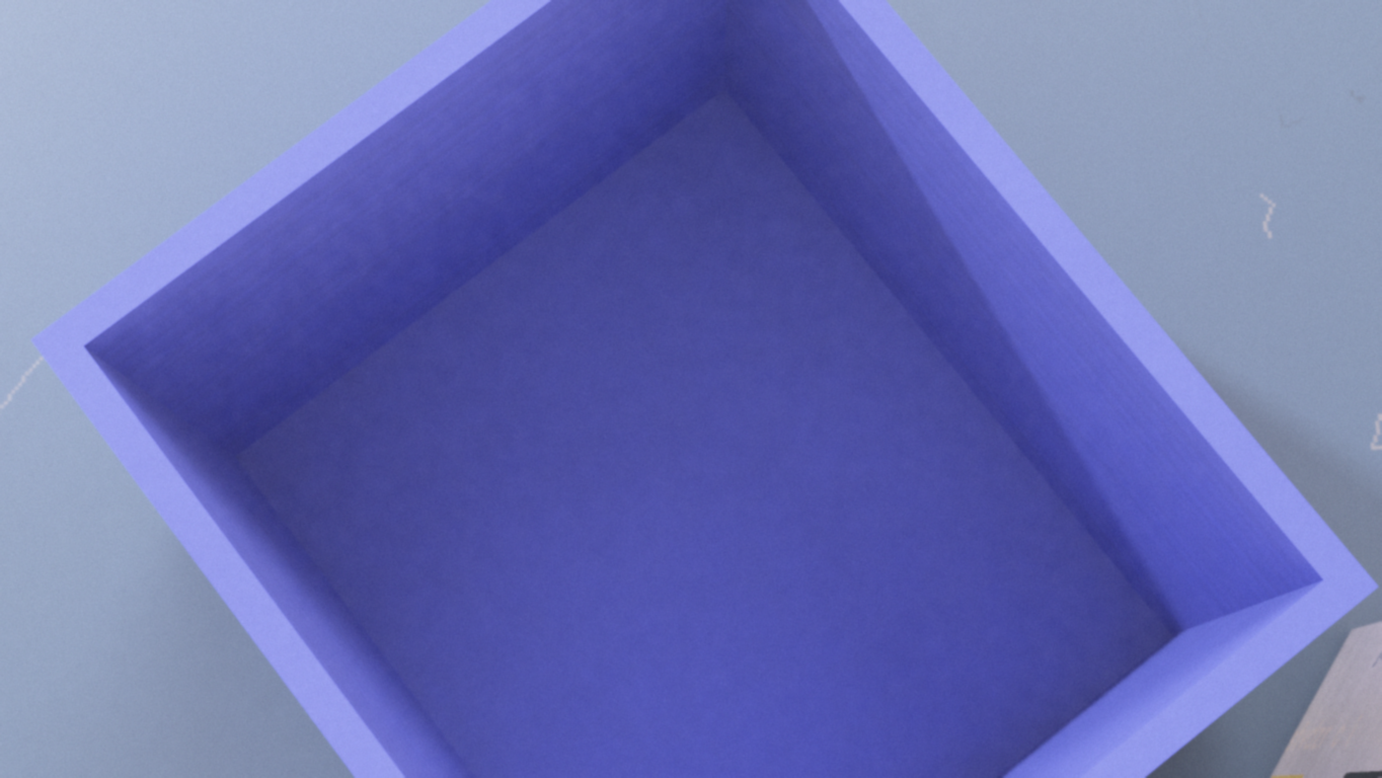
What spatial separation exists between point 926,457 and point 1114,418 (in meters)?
0.059

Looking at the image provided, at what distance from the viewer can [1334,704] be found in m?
0.309

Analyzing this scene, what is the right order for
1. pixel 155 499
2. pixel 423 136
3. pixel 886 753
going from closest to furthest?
pixel 155 499, pixel 423 136, pixel 886 753

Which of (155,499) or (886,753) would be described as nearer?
(155,499)

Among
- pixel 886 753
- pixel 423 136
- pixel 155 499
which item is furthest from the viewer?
pixel 886 753

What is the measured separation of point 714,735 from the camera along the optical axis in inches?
12.61

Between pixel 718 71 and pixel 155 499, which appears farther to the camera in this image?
pixel 718 71

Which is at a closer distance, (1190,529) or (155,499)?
(155,499)

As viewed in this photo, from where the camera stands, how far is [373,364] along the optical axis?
0.331 meters

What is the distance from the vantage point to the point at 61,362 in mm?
249

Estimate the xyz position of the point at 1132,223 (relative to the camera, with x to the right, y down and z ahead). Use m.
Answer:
(0.067, -0.025, 0.337)

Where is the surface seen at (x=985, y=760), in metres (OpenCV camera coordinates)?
(0.042, 0.054, 0.319)

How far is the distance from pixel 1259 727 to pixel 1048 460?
1.99 inches

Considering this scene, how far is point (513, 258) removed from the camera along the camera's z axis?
334 mm

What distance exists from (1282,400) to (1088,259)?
9.4 centimetres

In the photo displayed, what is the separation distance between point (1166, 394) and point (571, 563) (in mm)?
108

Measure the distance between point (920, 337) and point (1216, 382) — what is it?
0.148 feet

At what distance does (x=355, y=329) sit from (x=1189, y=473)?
0.120m

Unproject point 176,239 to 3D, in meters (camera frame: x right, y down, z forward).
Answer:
(-0.058, -0.017, 0.251)

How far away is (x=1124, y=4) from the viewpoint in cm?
34.3

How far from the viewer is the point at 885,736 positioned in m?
0.320

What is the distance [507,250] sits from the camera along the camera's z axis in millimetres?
333

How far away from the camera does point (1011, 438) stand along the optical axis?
328mm
